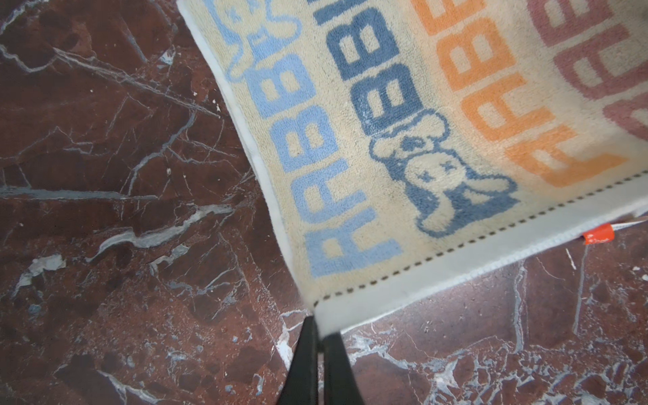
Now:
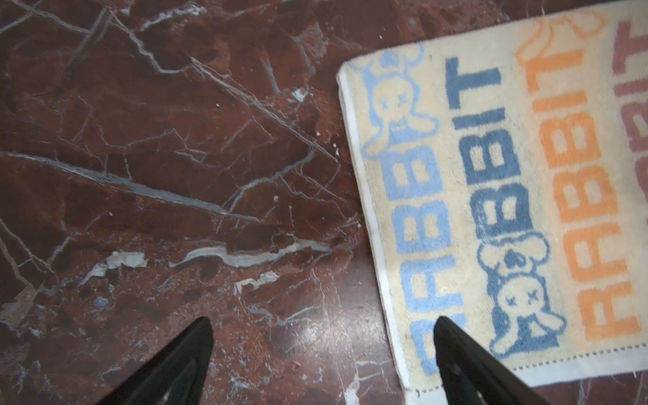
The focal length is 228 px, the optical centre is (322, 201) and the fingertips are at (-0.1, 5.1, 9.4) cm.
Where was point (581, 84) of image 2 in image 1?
out of view
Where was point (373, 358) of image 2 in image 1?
[297, 307]
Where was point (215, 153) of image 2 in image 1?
[101, 140]
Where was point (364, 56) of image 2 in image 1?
out of view
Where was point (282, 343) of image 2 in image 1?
[207, 311]
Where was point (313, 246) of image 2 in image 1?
[215, 210]
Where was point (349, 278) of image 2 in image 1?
[257, 233]
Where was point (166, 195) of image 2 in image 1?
[66, 194]
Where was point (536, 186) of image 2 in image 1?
[418, 59]
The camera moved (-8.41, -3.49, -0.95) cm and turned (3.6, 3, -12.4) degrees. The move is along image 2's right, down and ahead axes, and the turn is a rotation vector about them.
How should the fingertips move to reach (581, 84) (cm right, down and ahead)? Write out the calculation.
In image 1: out of view, so can't triangulate
Estimated depth ≈ 17.4 cm
Right of the camera ≈ 19.8 cm
Down from the camera ≈ -8.4 cm
From the fingertips = (right, down, depth) - fingertips = (19.8, -8.4, 17.4) - (-0.1, 5.1, 9.4) = (19.9, -13.5, 8.0) cm
Would closing now pinch that exact spot? no
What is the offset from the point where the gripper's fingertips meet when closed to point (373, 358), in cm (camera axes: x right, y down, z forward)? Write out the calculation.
In image 1: (297, 307)
Lens distortion: small
With the camera's turn undone = (297, 307) rotated by (-3.6, -3, 12.4) degrees = (259, 316)
Disparity in x = 259 - 373 = -114 px
Pixels from centre = 259 - 322 = -63 px
Depth = (focal length · move right - pixels from centre · move ahead) / disparity = (228 · (-8.41) - (-63) · (-0.95)) / (-114) = (-1917.48 - 59.85) / (-114) = -1977.33 / (-114) = 17.3 cm
Right of the camera ≈ 3.8 cm
Down from the camera ≈ 11.1 cm
From the fingertips = (right, down, depth) - fingertips = (3.8, 11.1, 17.3) - (-0.1, 5.1, 9.4) = (3.9, 6.0, 7.9) cm
Would closing now pinch that exact spot? no
